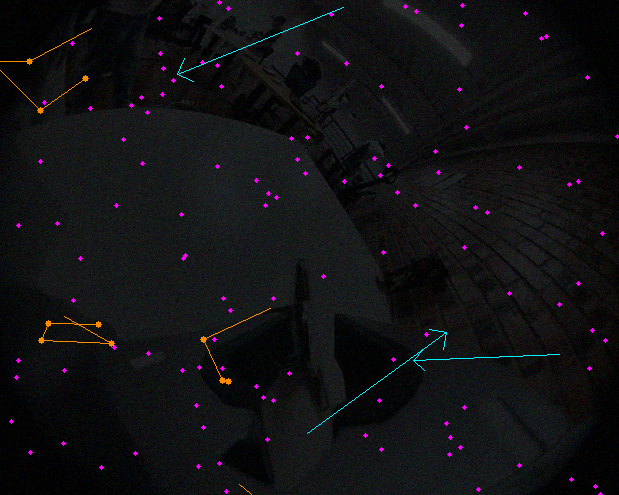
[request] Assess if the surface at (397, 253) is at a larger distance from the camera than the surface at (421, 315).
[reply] yes
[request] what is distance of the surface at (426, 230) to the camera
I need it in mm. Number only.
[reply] 637
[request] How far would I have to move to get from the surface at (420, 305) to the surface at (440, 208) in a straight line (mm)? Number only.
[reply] 726
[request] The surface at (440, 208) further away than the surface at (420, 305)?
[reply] yes
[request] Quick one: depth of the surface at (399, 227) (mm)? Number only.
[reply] 876
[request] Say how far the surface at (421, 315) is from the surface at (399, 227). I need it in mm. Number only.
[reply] 706
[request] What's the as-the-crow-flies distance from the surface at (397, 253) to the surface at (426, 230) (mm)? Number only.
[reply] 216
